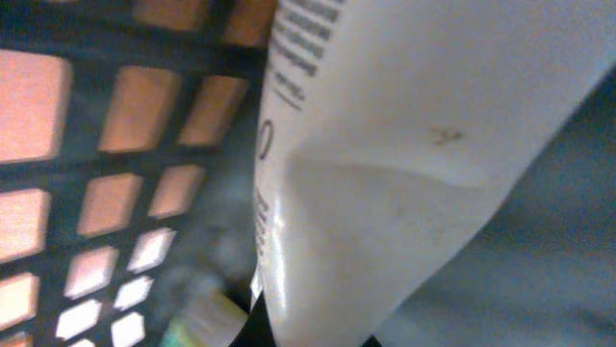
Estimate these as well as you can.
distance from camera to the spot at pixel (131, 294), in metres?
Depth: 0.147 metres.
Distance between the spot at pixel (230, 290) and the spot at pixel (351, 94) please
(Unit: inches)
~4.6 inches
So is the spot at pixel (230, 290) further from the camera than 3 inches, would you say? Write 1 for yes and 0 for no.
1
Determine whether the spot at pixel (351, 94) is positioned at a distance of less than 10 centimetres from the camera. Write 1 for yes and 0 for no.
1
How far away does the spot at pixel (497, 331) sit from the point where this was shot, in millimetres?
Roughly 94 millimetres.
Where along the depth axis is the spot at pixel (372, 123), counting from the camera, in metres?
Depth: 0.067 metres.
